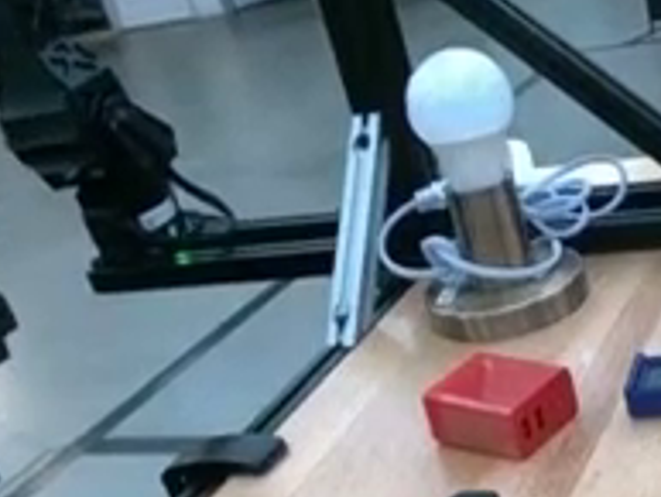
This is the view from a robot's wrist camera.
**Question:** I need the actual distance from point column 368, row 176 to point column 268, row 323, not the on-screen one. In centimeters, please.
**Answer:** Best guess: 243.3 cm.

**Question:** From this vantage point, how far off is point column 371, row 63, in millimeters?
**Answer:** I'd say 708 mm.

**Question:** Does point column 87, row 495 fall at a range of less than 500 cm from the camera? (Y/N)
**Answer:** Y

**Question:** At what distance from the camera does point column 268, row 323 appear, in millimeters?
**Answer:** I'd estimate 3122 mm.

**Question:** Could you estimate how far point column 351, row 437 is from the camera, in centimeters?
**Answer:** Depth: 56.0 cm.

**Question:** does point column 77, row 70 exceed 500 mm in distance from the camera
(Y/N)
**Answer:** Y

